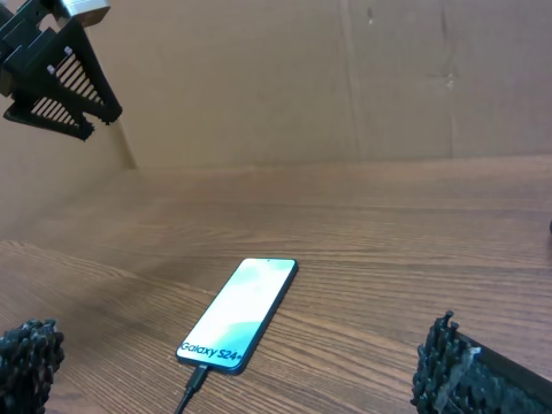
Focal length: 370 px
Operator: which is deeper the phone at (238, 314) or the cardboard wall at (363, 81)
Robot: the cardboard wall
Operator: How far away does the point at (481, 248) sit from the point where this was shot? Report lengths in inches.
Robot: 15.4 inches
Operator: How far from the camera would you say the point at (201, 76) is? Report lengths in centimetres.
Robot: 78.0 centimetres
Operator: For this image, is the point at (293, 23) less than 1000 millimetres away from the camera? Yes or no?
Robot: yes
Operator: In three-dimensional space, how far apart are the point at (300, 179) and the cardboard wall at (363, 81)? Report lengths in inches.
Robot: 7.6 inches
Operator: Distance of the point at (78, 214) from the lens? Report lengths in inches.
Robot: 33.2 inches
